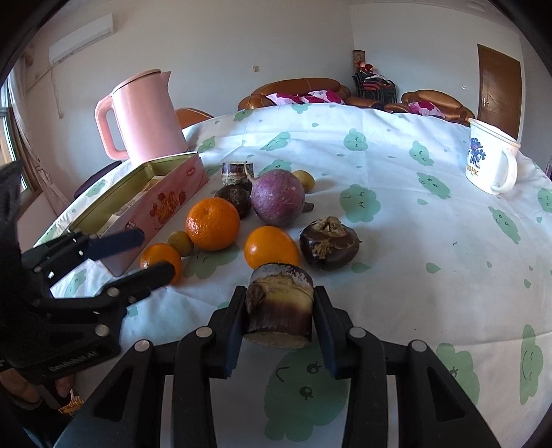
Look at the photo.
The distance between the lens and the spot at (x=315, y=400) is 0.086 m.
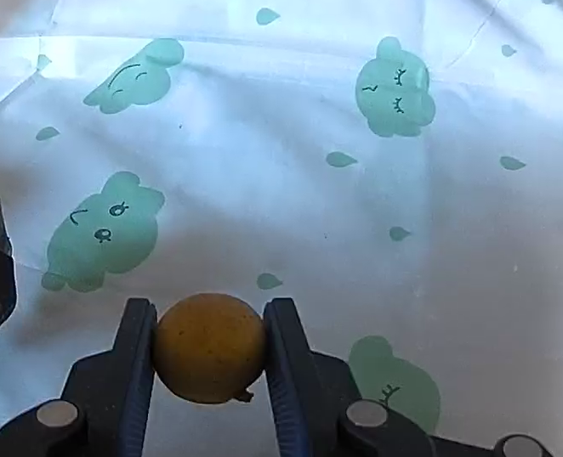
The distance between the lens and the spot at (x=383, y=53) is 0.278 m.
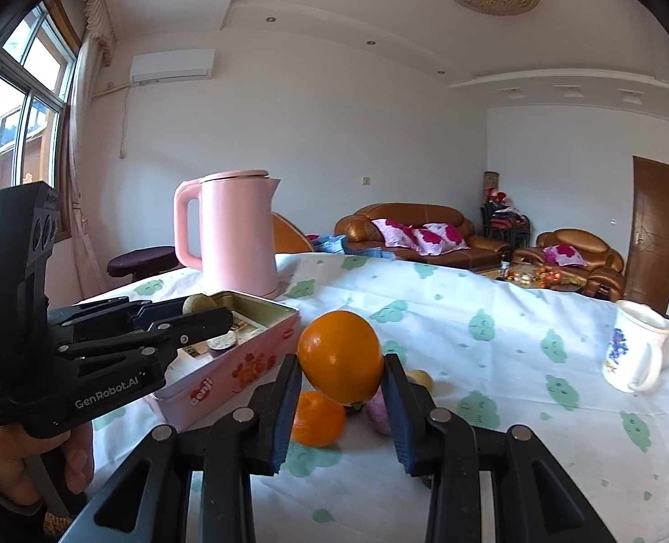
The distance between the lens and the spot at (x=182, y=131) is 1.991 m.
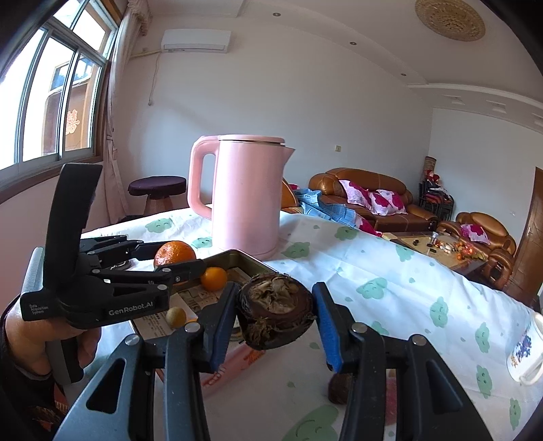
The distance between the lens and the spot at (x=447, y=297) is 0.276 m.
